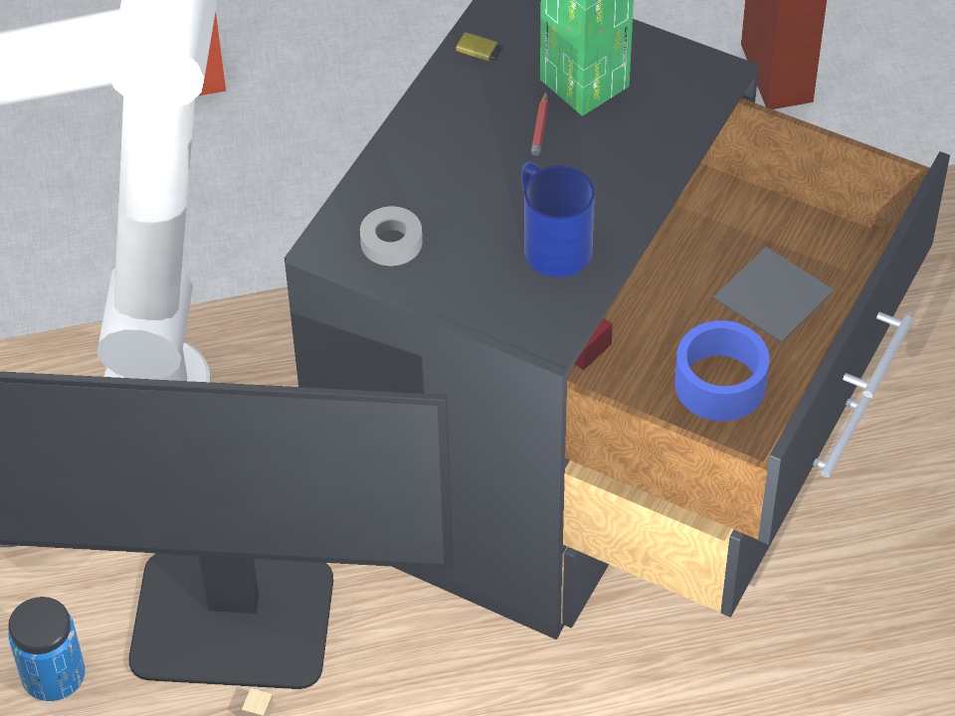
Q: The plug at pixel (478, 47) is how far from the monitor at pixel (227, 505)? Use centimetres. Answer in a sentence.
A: distance from the monitor at pixel (227, 505) to the plug at pixel (478, 47) is roughly 56 cm
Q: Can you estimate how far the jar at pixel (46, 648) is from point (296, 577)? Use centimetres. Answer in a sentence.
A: Going straight from point (296, 577) to the jar at pixel (46, 648) covers 32 cm.
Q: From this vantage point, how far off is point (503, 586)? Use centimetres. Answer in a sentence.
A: The distance from the camera to point (503, 586) is 296 cm.
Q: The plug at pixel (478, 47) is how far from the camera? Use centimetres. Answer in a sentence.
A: The plug at pixel (478, 47) lies at roughly 285 cm from the camera.
